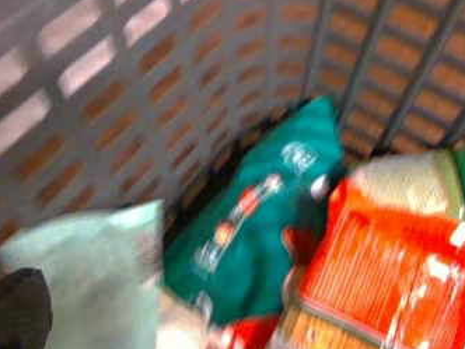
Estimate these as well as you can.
What two moves in the plane at right angles to the fingers would put the TCP in line with the basket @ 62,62?
[A] 8.0 cm right and 2.0 cm up [B] 8.0 cm left and 2.0 cm up

B

How far does the green bag @ 230,258 lie from the point of view of this shot?
[A] 2.6 cm [B] 12.0 cm [C] 5.6 cm [D] 26.0 cm

D

Left or right: which way must the jaws travel to line up with the green bag @ 230,258?
[A] right [B] left

B

If the end effector travels 7.8 cm straight along where it's pointed, does it stop short of the basket?
[A] No [B] Yes

B

